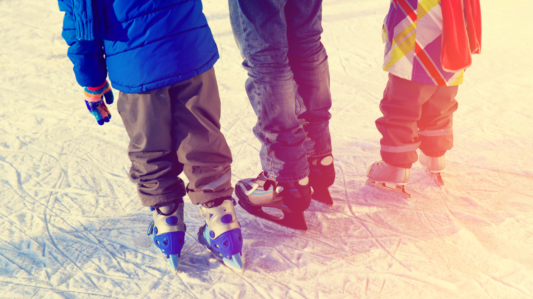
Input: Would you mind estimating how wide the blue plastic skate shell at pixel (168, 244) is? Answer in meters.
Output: about 0.10 m
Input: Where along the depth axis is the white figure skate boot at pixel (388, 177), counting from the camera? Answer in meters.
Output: about 1.91 m
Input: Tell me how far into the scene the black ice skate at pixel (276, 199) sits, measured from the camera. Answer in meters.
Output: about 1.73 m
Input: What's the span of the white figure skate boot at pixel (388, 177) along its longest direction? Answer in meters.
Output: about 0.21 m
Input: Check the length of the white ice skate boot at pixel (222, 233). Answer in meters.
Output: about 0.23 m
